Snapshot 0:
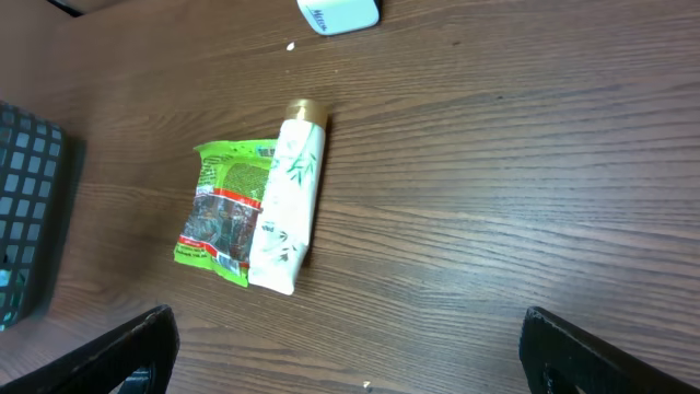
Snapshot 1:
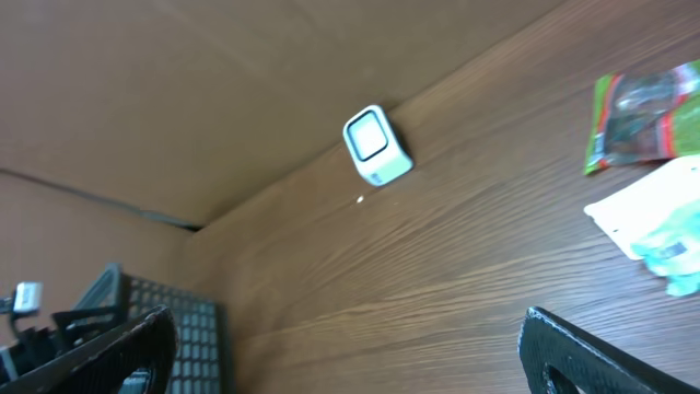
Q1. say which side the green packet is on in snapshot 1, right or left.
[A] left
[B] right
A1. [B]

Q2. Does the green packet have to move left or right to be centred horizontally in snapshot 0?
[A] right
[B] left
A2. [A]

